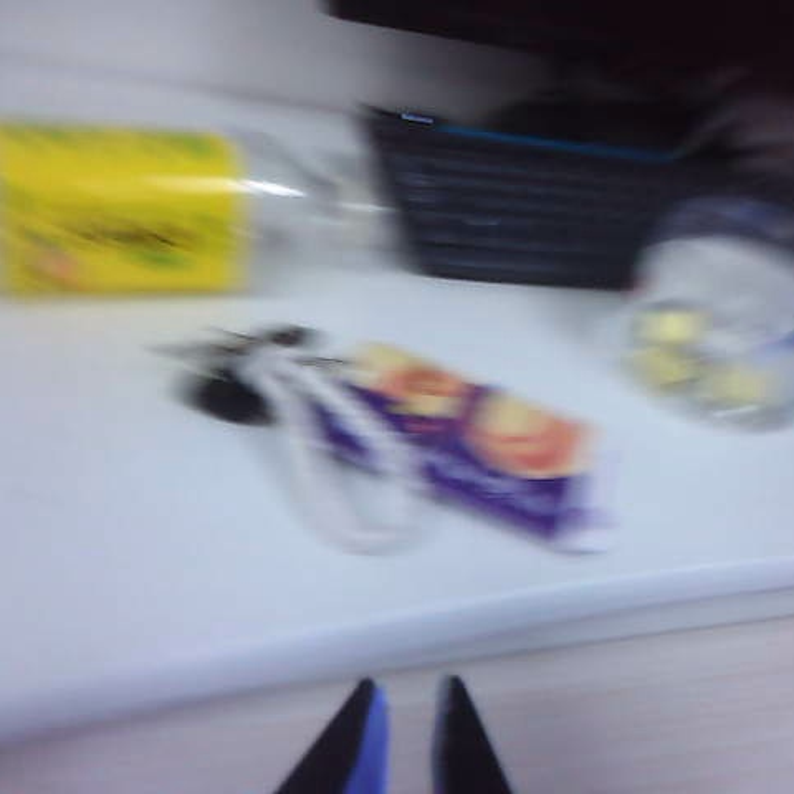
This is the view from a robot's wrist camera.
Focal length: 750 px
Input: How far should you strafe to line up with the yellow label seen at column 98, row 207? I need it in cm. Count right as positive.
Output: -13.0
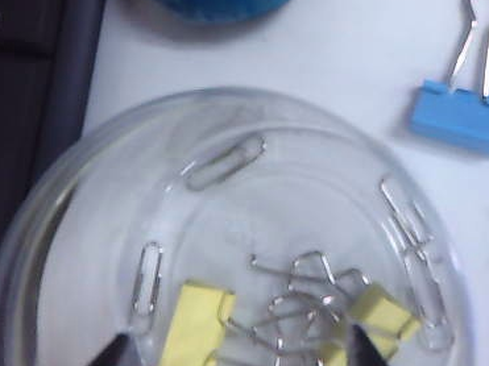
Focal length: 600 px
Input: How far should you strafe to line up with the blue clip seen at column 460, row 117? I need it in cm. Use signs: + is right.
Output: 5.4
